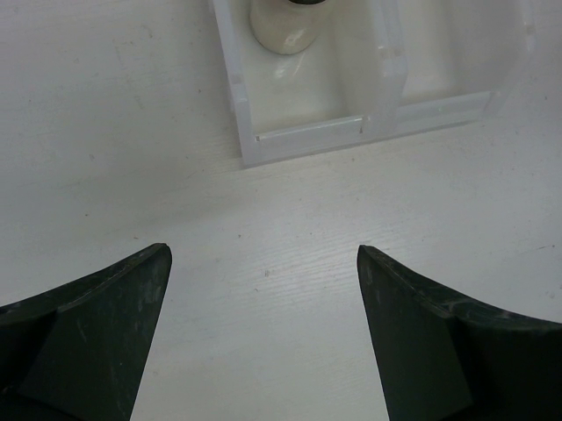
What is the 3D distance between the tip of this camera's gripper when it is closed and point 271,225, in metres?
0.181

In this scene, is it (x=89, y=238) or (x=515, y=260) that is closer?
(x=89, y=238)

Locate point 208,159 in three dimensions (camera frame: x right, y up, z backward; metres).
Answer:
(-0.061, 0.050, -0.318)

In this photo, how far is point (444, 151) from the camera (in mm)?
348

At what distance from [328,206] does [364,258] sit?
0.202 m

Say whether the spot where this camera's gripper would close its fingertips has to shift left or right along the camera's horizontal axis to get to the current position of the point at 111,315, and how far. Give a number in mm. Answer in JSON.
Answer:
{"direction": "left", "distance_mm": 42}

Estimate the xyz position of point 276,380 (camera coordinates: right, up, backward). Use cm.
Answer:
(0.2, -16.7, -34.4)

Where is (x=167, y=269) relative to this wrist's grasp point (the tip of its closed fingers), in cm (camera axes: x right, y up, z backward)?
(-4.1, -0.8, 0.0)

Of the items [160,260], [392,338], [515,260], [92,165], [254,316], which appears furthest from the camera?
[515,260]

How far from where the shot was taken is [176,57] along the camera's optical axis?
0.307 meters

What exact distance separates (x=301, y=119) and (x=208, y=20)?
4.80 inches

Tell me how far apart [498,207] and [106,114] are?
398 mm

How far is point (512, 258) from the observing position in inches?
14.44

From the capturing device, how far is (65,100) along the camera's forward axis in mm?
298

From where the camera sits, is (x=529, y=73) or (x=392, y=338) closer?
(x=392, y=338)

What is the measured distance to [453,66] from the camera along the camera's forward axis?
337mm

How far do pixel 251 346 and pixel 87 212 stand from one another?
0.652 ft

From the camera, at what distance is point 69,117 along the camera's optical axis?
0.300 m

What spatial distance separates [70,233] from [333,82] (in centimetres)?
27.8

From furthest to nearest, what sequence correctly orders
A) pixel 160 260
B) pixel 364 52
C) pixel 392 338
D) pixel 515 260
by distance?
pixel 515 260
pixel 364 52
pixel 160 260
pixel 392 338

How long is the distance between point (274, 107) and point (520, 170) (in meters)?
0.268

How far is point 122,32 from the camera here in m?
0.300

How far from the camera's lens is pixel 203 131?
1.035ft

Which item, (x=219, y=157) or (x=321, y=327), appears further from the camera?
(x=321, y=327)

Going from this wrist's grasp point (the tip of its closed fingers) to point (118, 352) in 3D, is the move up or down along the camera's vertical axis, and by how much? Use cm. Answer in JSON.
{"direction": "down", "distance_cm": 2.5}

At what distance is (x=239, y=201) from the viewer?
0.325 metres

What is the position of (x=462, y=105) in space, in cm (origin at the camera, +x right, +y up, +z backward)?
(16.6, 9.5, -30.1)
